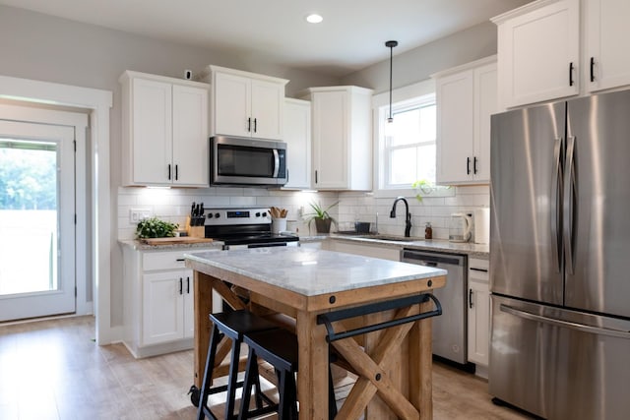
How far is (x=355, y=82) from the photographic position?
5.08 m

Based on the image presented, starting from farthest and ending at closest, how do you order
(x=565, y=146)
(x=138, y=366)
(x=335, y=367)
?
1. (x=138, y=366)
2. (x=335, y=367)
3. (x=565, y=146)

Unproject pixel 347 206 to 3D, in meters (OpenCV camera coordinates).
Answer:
(0.39, -0.05, 5.08)

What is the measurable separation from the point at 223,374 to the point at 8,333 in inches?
105

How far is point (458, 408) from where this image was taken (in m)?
2.65

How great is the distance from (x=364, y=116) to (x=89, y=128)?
3042mm

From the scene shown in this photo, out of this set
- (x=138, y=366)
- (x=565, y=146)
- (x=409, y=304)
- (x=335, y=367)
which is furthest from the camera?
(x=138, y=366)

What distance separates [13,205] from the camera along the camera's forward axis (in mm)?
4375

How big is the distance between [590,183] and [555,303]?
68cm

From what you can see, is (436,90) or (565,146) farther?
(436,90)

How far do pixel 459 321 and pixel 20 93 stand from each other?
387 cm

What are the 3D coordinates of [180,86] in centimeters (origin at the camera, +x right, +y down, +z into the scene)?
(-120, -111, 384)

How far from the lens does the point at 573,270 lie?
2.29 meters

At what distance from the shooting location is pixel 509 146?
2621 mm

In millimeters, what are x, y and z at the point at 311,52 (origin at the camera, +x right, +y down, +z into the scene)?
(-36, -1630, 4430)

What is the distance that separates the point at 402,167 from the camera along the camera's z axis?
4.58 meters

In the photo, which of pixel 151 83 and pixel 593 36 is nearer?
pixel 593 36

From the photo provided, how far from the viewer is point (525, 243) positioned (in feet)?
8.27

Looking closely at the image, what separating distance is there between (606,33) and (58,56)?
13.1 ft

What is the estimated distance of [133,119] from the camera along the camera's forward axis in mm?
3629

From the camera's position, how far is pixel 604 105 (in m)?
2.19

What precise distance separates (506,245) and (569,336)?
1.96 ft
